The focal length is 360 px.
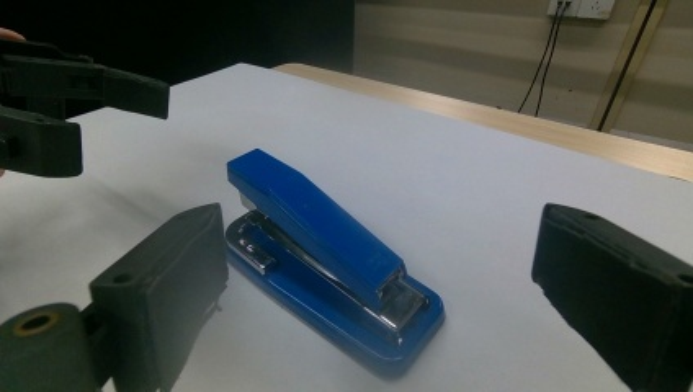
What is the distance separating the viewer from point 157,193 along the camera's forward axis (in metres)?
0.279

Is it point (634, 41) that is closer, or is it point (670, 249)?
point (670, 249)

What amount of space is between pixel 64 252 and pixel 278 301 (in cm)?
15.3

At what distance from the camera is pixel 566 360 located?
0.158 meters

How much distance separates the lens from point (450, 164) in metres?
0.294

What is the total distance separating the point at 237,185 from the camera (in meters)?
0.195

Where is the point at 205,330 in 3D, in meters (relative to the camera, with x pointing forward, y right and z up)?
(0.178, -0.071, -0.068)

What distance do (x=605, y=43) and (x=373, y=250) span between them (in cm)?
134.8

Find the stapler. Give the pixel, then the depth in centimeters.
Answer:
(330, 262), 16.5 centimeters

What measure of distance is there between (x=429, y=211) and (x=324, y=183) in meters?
0.084

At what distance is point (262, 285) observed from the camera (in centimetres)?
19.4

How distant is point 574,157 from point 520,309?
0.175m

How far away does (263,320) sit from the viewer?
182mm

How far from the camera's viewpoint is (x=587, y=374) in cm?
15.3

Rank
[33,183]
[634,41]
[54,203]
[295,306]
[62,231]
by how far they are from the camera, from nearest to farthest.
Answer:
1. [295,306]
2. [62,231]
3. [54,203]
4. [33,183]
5. [634,41]

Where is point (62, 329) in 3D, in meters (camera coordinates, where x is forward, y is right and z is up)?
(0.047, -0.038, -0.018)

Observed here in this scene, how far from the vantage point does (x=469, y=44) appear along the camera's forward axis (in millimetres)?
1326

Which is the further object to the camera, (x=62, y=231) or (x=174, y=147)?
(x=174, y=147)
